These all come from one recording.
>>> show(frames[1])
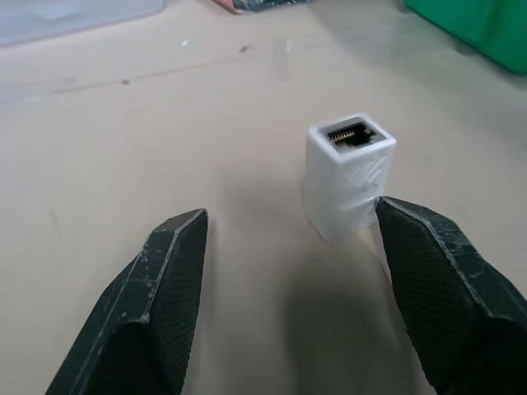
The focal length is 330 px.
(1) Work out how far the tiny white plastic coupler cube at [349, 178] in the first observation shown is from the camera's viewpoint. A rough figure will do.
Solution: about 9cm
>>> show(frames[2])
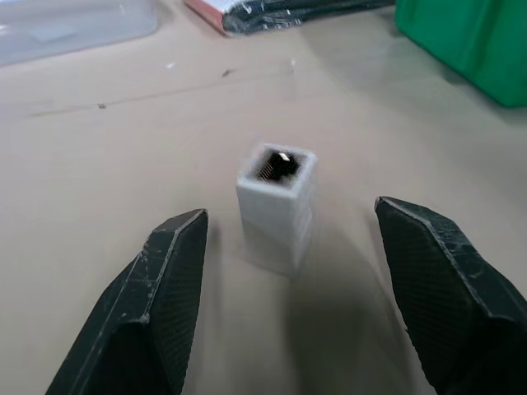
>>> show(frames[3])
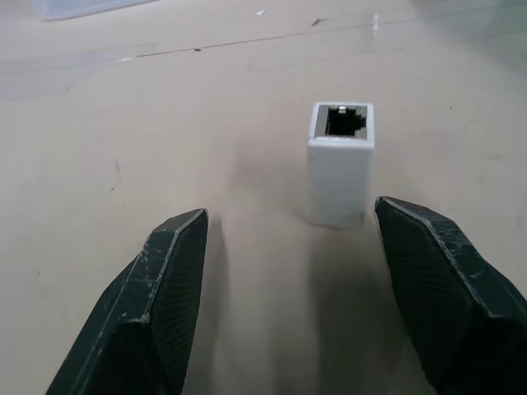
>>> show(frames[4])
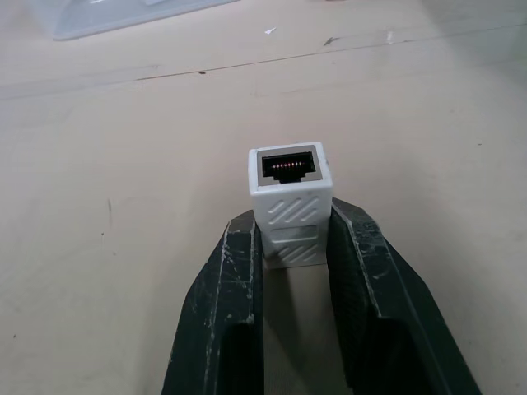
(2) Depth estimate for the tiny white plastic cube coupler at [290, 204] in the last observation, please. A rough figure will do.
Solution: about 8cm
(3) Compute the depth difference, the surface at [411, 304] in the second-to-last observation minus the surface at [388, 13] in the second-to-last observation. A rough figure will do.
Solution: about -13cm
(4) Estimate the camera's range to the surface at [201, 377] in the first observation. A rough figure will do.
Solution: about 8cm
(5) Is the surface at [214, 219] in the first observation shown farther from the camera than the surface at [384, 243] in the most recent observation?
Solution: yep
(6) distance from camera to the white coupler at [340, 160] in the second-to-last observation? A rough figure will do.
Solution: about 9cm
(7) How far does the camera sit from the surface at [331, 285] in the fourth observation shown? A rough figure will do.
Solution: about 9cm
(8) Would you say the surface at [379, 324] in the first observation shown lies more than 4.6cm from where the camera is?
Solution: yep
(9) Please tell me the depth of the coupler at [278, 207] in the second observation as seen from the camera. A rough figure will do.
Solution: about 9cm
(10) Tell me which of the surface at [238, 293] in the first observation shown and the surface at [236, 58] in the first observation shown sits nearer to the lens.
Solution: the surface at [238, 293] in the first observation shown
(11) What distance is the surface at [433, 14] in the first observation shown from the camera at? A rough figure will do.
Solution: about 22cm
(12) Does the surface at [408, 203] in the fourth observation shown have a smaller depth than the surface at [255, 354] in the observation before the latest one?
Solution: nope
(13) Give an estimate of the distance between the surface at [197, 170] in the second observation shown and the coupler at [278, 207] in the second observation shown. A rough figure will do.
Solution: about 6cm
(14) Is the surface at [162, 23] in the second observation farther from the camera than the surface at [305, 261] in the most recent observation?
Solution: yep
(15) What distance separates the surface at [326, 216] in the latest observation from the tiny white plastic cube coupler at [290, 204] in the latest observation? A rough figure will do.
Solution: about 1cm
